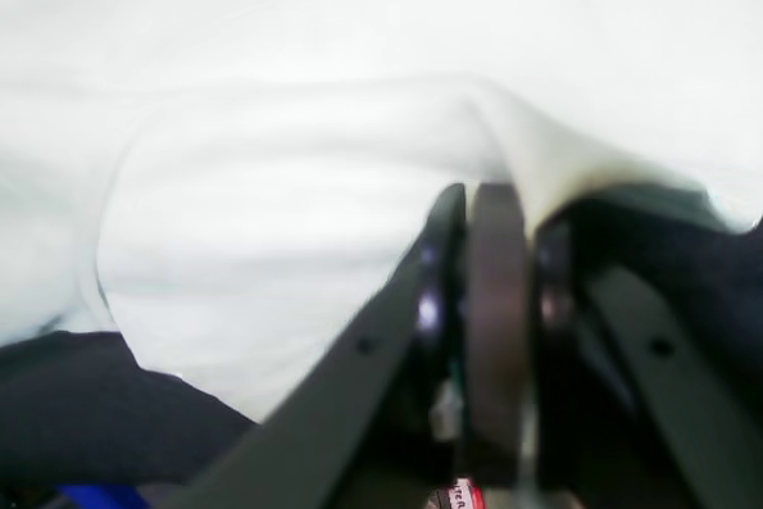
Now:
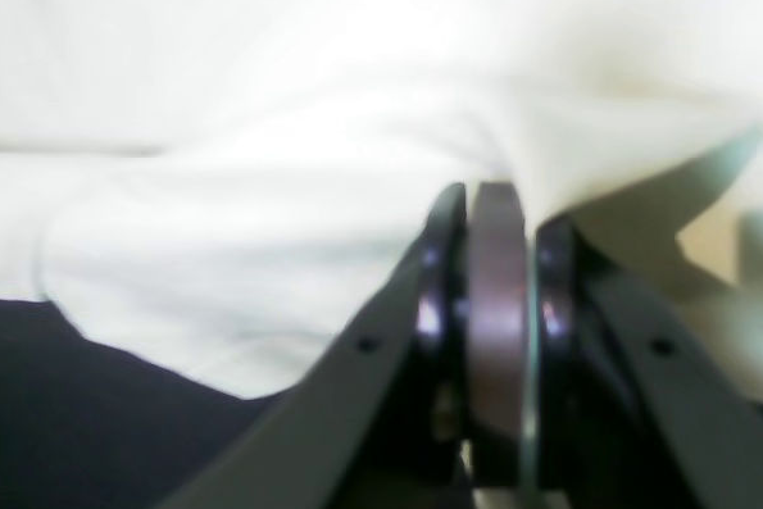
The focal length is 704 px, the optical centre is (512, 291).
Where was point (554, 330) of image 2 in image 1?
moved
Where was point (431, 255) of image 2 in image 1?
on the gripper
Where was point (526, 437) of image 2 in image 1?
on the gripper
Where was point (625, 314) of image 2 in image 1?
on the gripper
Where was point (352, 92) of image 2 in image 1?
out of view
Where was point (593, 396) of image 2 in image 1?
on the gripper
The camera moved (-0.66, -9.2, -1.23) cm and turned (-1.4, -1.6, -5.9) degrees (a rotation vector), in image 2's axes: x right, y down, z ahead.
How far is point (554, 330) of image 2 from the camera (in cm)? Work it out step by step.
Match in image 1: it moved, so can't triangulate
Estimated depth ≈ 9.3 cm
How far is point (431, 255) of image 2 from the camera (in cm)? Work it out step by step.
Match in image 1: it moves with the camera, so can't triangulate
Estimated depth ≈ 9.8 cm
